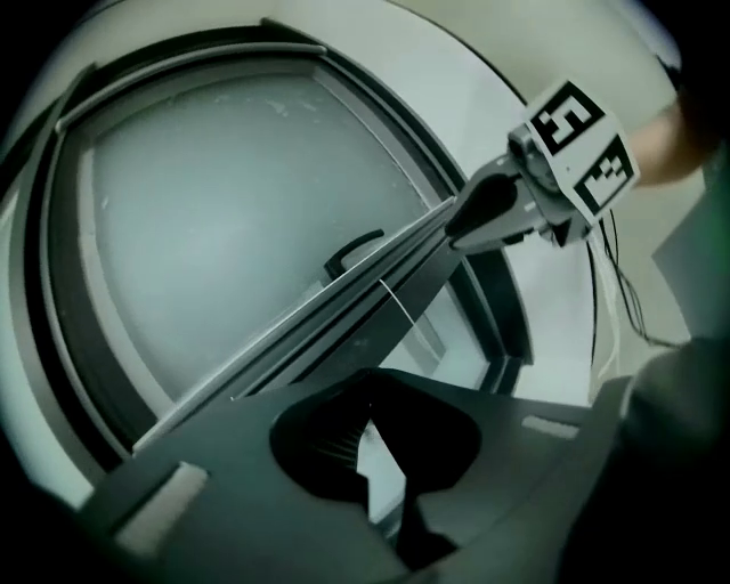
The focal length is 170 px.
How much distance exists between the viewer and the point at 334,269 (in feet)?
0.993

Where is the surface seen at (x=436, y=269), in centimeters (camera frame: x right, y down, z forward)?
(14.1, -3.6, 33.4)

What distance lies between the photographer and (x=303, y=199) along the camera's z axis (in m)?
0.321

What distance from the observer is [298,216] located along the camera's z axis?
31.3 centimetres

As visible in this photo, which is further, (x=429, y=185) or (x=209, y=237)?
(x=429, y=185)

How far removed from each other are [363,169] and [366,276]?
1.092 ft

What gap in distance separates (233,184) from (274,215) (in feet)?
0.362

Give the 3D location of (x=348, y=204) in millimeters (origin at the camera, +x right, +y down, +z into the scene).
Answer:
(-41, -189, 369)

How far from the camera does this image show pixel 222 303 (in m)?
0.237

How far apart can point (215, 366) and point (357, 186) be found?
475 mm

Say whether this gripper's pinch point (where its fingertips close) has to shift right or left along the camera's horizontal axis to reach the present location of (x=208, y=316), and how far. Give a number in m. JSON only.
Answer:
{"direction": "left", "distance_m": 0.268}

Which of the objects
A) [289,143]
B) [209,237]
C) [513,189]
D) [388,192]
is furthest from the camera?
[388,192]

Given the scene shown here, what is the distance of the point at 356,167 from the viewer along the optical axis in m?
0.395

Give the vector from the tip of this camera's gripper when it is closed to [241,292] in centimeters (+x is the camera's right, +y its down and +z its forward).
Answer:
(-21.9, -4.5, 14.3)

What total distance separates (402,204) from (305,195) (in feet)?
0.860

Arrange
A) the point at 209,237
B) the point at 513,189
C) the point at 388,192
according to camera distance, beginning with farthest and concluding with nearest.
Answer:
the point at 388,192 → the point at 209,237 → the point at 513,189

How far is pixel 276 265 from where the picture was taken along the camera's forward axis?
285 millimetres

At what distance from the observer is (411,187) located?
482 mm

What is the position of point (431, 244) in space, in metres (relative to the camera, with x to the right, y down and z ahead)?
(0.135, -0.089, 0.340)

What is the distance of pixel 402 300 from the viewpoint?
0.277 meters

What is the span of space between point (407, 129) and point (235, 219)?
0.533 m

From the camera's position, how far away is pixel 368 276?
25.6cm

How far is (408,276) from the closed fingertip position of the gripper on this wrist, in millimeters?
208

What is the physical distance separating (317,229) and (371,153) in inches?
12.34

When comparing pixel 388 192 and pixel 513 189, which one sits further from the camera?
pixel 388 192

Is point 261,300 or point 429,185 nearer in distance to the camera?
point 261,300
